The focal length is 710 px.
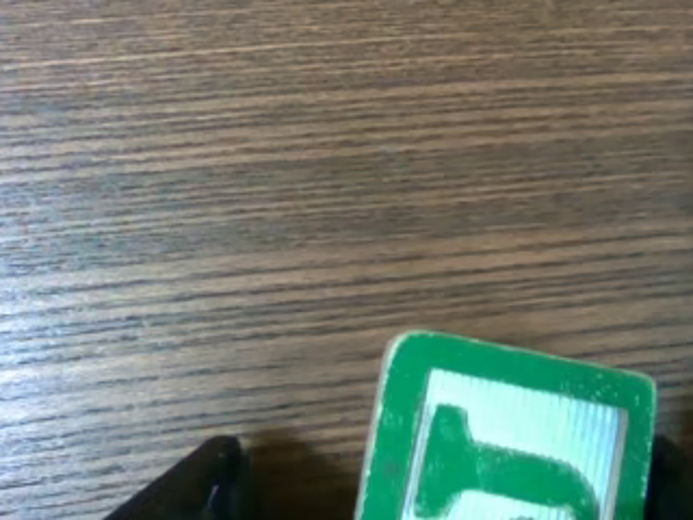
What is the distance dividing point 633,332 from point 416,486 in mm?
47

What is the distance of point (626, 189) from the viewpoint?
108 mm

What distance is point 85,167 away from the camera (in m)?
0.112

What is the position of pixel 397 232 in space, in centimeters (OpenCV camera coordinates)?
(0.8, -0.4, 10.9)

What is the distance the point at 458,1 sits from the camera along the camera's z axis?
11.3 centimetres

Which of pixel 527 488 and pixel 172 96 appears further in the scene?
pixel 172 96

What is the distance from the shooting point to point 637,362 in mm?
105

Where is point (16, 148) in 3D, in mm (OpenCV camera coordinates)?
(-49, -17, 113)

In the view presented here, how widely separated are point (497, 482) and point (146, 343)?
0.056 m

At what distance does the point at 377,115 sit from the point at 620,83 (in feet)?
0.132

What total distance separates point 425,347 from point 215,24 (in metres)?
0.065

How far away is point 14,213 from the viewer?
11.2 centimetres

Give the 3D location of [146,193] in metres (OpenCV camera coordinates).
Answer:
(-0.030, -0.010, 0.111)

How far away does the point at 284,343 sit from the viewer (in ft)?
0.353

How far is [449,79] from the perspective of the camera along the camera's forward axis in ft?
0.365

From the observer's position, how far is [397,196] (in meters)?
0.109

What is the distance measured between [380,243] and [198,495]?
0.044m

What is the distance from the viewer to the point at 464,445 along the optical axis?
0.080 meters

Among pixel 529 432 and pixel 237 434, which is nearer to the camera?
pixel 529 432

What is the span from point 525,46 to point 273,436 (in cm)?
7.2

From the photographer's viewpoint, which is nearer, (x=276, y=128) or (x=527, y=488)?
(x=527, y=488)
